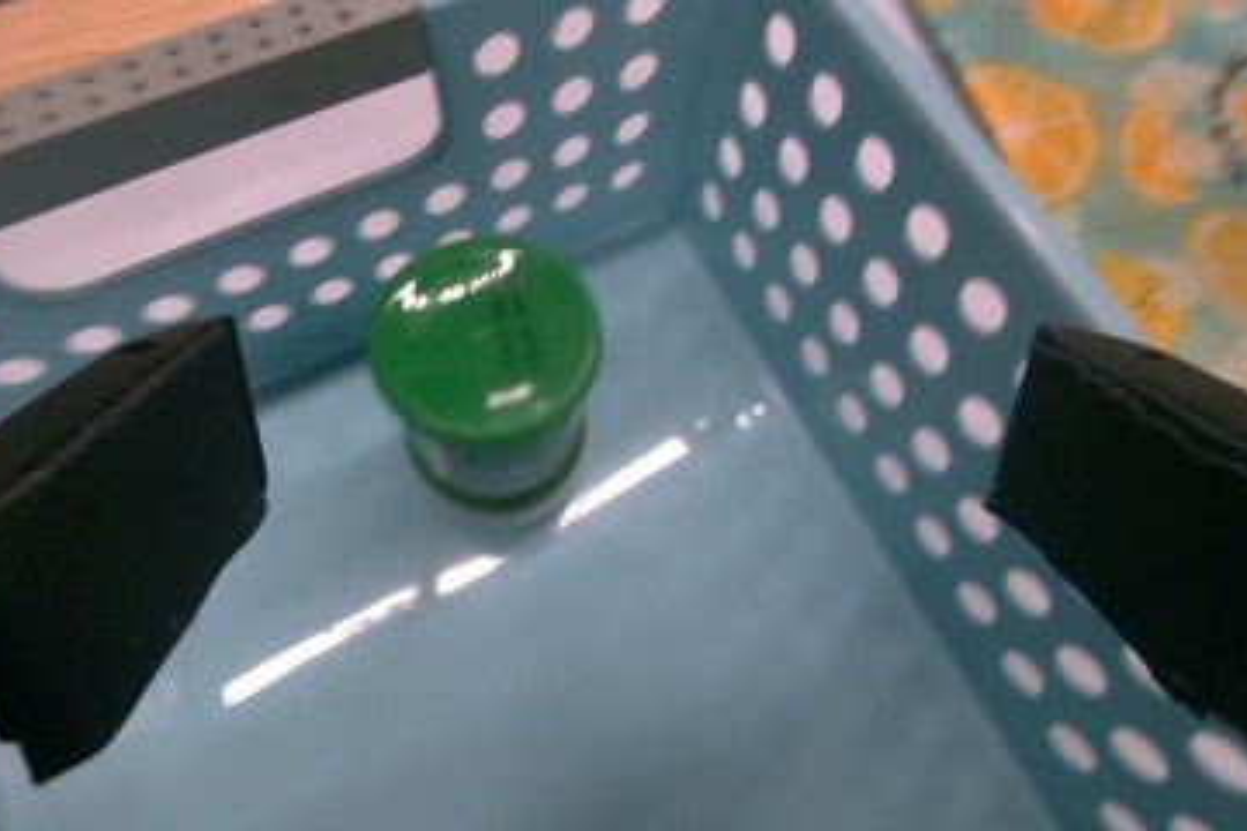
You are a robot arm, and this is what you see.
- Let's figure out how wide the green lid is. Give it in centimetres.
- approximately 3.9 centimetres
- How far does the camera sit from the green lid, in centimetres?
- approximately 12.6 centimetres
